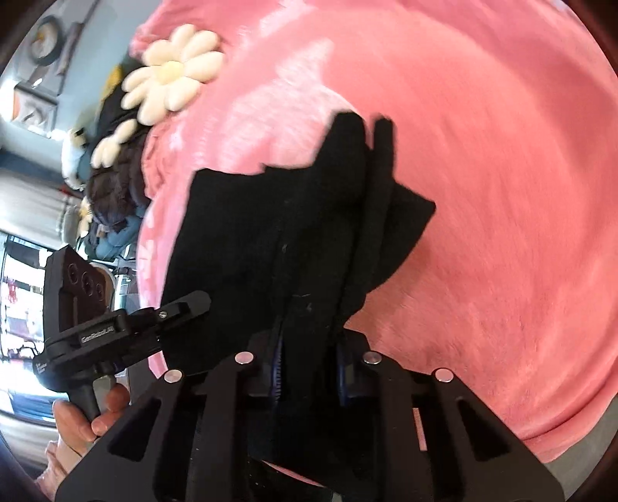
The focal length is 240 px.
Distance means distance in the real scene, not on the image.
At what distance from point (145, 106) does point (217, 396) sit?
102.5 cm

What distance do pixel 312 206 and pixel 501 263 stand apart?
133 millimetres

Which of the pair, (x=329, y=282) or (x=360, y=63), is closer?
(x=329, y=282)

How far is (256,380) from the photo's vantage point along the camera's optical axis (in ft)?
0.243

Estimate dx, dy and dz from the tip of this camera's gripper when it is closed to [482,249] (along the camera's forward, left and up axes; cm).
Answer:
(0.3, -11.8, 3.7)

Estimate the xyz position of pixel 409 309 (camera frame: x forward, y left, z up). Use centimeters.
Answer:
(15.1, -7.0, -4.1)

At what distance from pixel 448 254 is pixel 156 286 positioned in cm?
59.2

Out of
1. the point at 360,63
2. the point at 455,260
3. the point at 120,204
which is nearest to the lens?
the point at 455,260

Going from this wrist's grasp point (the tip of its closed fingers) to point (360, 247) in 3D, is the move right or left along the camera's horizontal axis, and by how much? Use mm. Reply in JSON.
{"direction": "right", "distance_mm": 23}

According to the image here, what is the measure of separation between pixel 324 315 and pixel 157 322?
0.122 metres

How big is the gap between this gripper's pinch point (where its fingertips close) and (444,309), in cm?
9.1

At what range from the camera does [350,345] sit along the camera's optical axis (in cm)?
8.9

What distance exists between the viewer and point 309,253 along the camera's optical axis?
0.112 metres

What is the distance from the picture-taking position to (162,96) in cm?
64.4

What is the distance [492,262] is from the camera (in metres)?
0.127

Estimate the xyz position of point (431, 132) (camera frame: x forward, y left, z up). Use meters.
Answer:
(0.164, -0.104, 0.099)

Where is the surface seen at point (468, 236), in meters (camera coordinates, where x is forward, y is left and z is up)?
(0.139, -0.111, 0.010)

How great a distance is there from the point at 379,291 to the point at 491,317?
85 mm

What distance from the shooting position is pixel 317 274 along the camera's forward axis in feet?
0.351

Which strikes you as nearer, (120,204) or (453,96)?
(453,96)

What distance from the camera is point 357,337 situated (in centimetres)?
9.5

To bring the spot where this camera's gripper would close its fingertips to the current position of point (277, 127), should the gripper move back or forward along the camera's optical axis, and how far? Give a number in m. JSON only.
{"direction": "forward", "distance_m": 0.133}

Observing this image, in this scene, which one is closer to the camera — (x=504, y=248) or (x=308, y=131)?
(x=504, y=248)

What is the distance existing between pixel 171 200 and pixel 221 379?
0.524 meters

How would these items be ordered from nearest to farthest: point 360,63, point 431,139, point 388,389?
point 388,389 < point 431,139 < point 360,63

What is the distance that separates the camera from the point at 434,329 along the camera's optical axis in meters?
0.139

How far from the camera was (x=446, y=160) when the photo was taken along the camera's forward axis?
0.154 metres
